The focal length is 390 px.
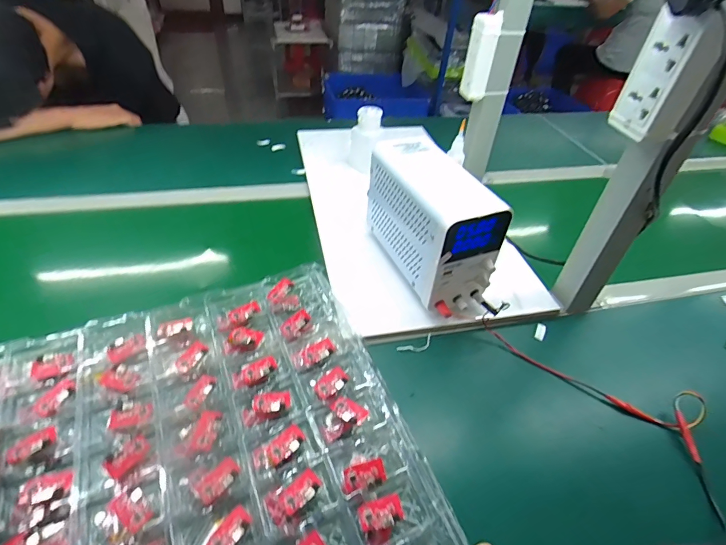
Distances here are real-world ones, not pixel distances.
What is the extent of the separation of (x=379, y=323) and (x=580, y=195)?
18.32 inches

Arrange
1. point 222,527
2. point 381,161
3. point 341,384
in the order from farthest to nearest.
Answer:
point 381,161 > point 341,384 > point 222,527

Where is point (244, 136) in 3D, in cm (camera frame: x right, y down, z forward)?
(-26.7, -30.5, 88.8)

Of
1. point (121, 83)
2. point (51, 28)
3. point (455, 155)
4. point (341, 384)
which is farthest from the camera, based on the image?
point (121, 83)

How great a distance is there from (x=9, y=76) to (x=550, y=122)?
3.880ft

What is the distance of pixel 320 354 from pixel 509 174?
1.898ft

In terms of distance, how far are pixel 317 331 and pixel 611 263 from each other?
15.67 inches

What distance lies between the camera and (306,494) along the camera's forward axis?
33.4 centimetres

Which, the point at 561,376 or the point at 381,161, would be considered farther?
the point at 381,161

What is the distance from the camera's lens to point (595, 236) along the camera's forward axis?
1.676 feet

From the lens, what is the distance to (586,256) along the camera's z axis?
0.527 m

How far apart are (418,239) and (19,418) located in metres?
0.450

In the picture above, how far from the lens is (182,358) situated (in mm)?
427

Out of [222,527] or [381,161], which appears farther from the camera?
[381,161]

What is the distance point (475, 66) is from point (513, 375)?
1.657 feet

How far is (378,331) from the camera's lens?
81.7cm

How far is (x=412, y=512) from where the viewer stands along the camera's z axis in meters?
0.333

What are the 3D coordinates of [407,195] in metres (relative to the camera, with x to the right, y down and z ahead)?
(0.054, -0.094, 0.481)

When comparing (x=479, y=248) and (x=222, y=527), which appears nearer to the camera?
(x=222, y=527)

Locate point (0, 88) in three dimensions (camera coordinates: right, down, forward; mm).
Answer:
(-665, -337, 722)

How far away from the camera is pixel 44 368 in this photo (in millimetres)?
400

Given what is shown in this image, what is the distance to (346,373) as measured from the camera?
43.4cm

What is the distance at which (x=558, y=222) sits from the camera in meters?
0.877
